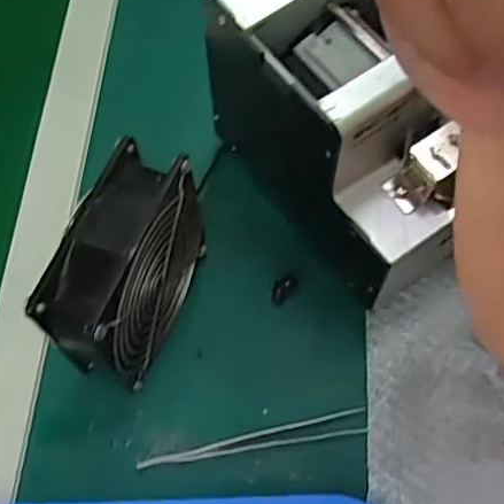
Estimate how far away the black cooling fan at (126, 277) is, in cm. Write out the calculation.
Edge pixels: (185, 155), (74, 365)
Real size ≈ 14.4 cm
Size in the image = √((185 - 74)² + (365 - 155)²) = 238 px
Focal length ≈ 650 px
Depth = focal length × real size / size in the image = 650 × 14.4 / 238 = 39.3 cm
